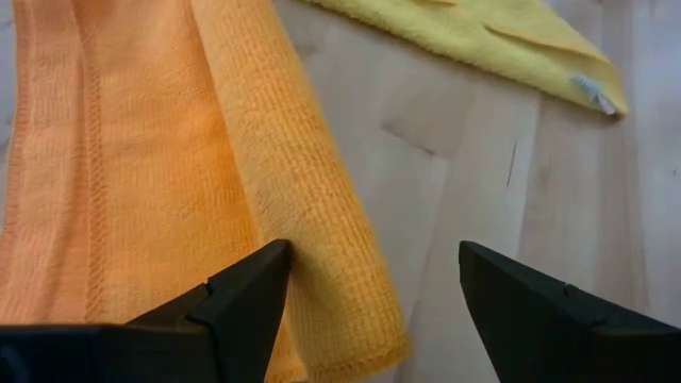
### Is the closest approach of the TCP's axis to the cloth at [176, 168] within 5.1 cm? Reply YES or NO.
NO

